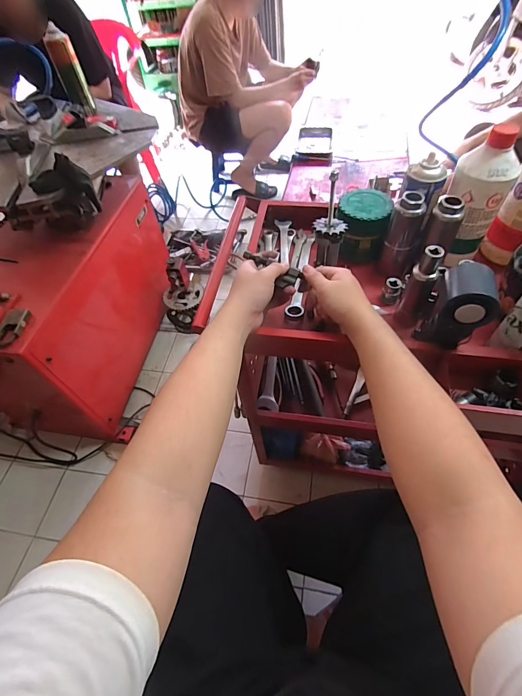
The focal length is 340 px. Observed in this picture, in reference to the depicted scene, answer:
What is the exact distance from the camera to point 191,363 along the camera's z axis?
14.93 inches

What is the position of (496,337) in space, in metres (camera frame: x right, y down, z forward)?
(0.355, -0.016, 0.519)

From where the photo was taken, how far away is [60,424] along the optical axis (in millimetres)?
1176

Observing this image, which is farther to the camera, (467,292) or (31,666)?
(467,292)

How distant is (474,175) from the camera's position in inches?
20.89

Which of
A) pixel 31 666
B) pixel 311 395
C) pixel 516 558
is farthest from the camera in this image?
pixel 311 395

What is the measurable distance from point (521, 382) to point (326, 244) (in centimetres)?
34.3

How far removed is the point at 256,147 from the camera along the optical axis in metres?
1.97

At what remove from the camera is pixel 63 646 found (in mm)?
189

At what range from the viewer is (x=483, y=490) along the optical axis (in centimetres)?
27.6

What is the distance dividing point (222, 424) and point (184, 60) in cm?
209.0

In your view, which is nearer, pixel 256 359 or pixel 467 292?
pixel 467 292

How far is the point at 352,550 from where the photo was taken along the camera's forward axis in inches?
24.01

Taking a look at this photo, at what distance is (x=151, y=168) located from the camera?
2274 millimetres

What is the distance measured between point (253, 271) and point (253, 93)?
1.76 metres

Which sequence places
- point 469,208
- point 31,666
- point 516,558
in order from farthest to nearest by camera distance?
point 469,208
point 516,558
point 31,666

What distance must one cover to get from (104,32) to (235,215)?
2.32 meters

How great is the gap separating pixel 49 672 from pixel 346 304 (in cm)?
44.1

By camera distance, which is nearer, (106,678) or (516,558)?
(106,678)

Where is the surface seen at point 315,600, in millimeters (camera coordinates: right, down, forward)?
(140, 655, 892)

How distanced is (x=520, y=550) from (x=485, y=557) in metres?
0.02

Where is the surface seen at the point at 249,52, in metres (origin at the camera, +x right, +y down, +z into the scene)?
(-0.066, -1.652, 1.920)

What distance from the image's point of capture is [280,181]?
7.441 feet
